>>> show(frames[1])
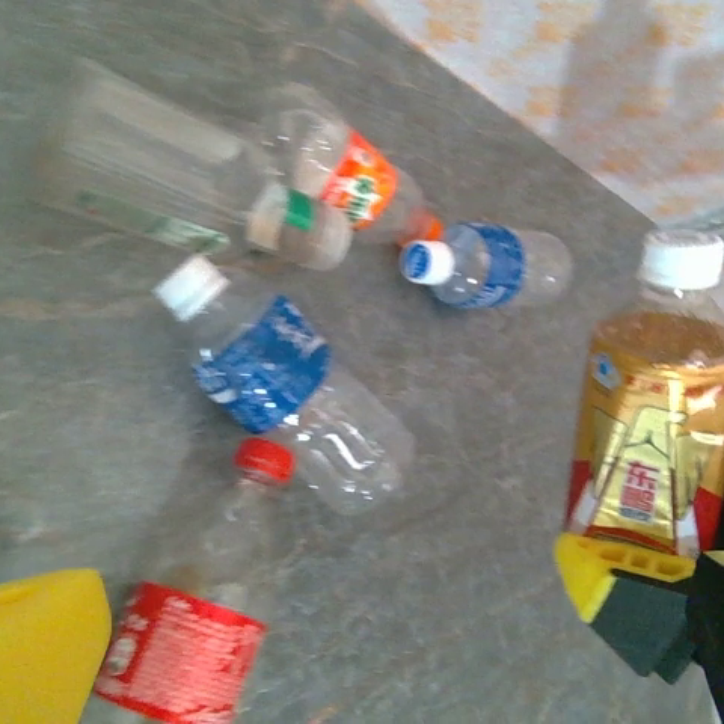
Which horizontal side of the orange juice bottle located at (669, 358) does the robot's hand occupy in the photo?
left
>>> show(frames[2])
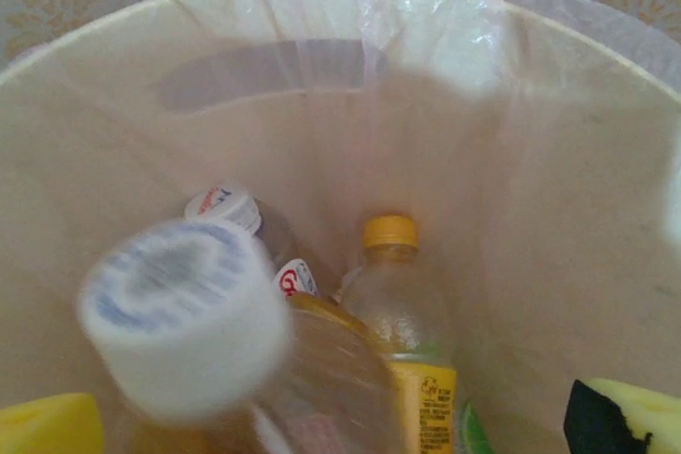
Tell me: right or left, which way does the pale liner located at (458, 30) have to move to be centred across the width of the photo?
left
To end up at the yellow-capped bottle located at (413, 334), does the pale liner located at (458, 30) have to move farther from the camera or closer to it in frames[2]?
farther
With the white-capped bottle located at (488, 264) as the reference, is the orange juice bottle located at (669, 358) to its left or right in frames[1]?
right
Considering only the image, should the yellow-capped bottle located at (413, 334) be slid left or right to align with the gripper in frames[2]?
left
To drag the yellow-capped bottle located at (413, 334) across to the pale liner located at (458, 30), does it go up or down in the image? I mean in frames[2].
up
